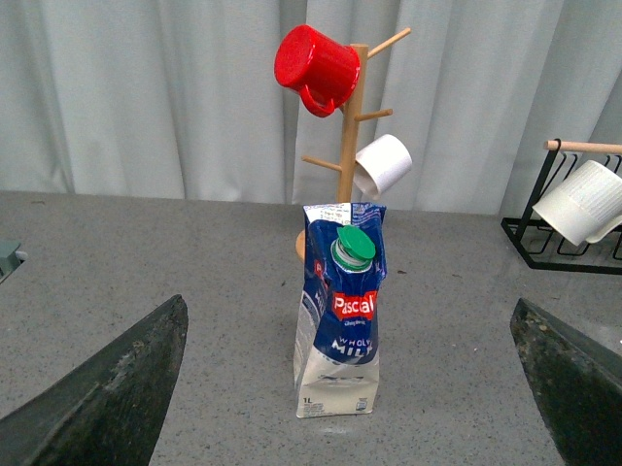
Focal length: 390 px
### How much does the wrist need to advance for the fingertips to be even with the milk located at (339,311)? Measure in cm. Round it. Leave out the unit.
13

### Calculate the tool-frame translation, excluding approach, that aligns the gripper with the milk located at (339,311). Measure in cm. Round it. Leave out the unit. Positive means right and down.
[1, 11]

